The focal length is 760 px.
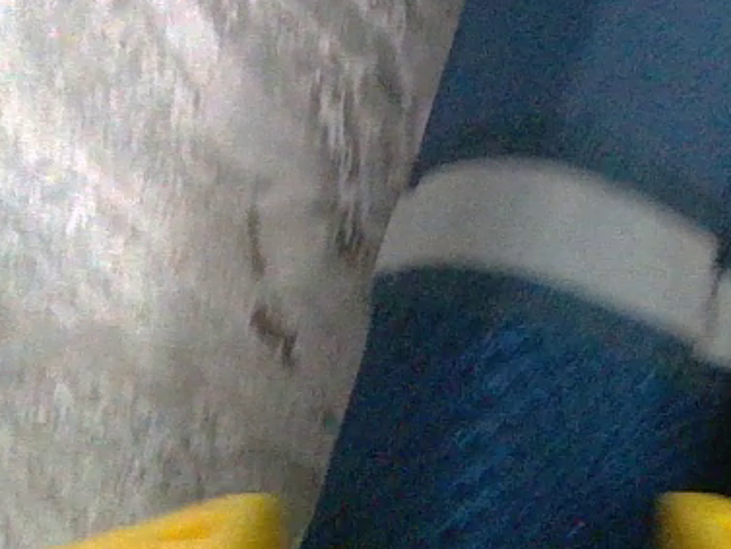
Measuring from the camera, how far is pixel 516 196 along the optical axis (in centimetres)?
7.7

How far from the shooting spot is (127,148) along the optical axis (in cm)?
11.4

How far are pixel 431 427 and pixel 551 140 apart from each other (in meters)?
0.032

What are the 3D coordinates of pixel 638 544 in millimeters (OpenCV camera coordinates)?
(30, 29, 80)

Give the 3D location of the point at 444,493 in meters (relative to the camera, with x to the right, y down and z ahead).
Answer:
(0.008, 0.022, 0.075)

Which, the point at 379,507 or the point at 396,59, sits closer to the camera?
the point at 379,507

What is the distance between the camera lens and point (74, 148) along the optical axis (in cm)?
11.1

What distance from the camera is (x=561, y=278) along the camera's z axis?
76mm

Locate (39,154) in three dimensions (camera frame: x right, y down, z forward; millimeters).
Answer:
(-44, -17, 109)

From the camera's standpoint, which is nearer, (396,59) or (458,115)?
(458,115)

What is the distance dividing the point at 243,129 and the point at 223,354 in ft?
0.115

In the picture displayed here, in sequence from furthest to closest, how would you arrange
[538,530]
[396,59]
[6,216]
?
1. [396,59]
2. [6,216]
3. [538,530]

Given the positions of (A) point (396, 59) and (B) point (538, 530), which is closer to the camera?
(B) point (538, 530)

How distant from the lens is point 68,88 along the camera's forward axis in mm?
111

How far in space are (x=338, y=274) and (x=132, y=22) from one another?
1.94 inches

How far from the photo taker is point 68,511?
11.1cm

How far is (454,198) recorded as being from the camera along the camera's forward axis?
0.269 ft

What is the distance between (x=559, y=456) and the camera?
7.6cm

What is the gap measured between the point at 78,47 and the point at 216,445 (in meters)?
0.061

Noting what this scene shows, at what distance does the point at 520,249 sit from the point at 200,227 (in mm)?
59

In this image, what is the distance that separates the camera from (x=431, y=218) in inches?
3.31

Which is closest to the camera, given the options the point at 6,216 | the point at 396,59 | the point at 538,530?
the point at 538,530
